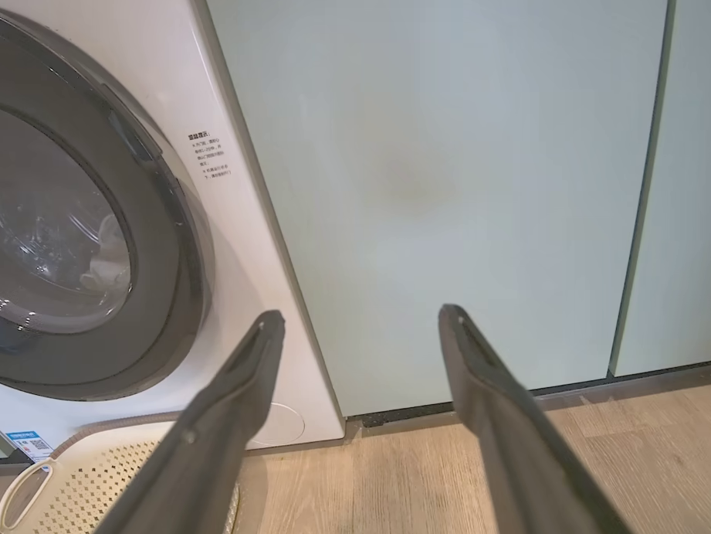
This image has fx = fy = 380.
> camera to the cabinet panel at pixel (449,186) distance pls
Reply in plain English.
I'd say 40.9 centimeters.
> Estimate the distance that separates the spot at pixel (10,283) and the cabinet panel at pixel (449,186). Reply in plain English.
Roughly 59.4 centimeters.
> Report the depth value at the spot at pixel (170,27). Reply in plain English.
I'd estimate 33.3 centimeters.
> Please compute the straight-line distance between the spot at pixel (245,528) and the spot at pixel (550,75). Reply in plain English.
Best guess: 70.2 centimeters.
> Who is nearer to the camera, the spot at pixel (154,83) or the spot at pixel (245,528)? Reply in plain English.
The spot at pixel (154,83), I think.
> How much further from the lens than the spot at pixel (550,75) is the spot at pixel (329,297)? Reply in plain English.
Approximately 12.6 centimeters.
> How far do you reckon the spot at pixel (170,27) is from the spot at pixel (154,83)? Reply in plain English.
5.3 centimeters or so.
